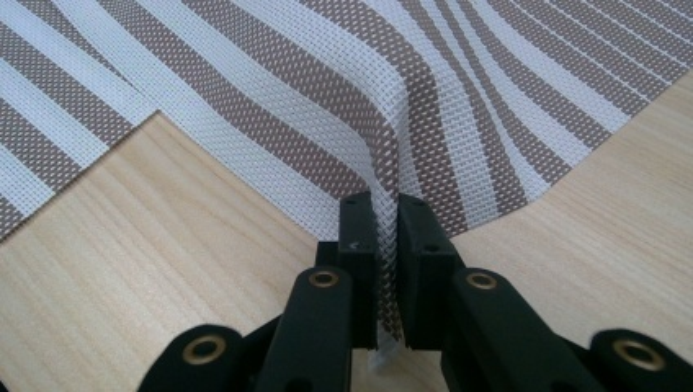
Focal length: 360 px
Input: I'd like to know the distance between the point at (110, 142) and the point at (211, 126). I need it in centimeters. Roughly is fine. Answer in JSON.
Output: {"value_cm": 4}
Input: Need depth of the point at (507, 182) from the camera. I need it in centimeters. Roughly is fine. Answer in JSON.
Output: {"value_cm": 11}
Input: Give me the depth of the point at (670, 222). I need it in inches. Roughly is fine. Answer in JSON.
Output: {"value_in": 5}
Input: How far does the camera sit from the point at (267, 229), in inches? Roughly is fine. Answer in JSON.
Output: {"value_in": 5}
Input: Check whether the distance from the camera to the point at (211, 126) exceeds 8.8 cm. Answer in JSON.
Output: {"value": true}
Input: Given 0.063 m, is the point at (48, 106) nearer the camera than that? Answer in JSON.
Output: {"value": false}
